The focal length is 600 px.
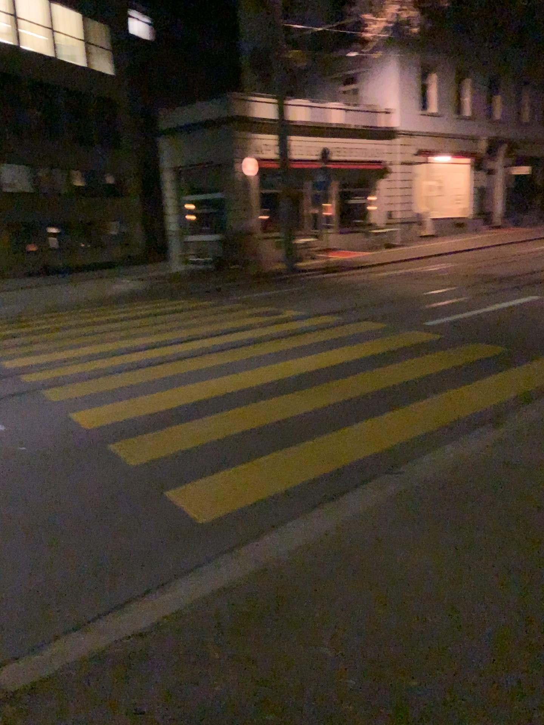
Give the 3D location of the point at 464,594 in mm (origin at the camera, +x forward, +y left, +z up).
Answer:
(2689, -865, -1072)

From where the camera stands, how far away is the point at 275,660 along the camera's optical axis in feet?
7.66

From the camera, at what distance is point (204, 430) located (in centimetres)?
497

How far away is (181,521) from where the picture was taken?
12.1 ft

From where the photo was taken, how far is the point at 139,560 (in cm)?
328

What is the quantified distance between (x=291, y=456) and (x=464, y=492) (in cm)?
131

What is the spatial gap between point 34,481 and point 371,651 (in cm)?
281

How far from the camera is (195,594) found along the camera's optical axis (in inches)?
114

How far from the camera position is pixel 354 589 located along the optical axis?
2.80 meters

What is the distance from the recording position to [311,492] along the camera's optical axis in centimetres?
398

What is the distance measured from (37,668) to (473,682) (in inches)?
66.1

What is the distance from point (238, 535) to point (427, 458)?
1.61 meters

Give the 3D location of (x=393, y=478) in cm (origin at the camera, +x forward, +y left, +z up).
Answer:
(409, -83, -84)

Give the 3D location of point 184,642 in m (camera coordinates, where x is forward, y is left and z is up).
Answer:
(2.50, 0.36, -1.20)

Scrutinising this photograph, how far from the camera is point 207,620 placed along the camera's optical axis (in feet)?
8.74

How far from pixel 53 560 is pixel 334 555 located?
1539 mm

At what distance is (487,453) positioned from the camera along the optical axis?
4.33m
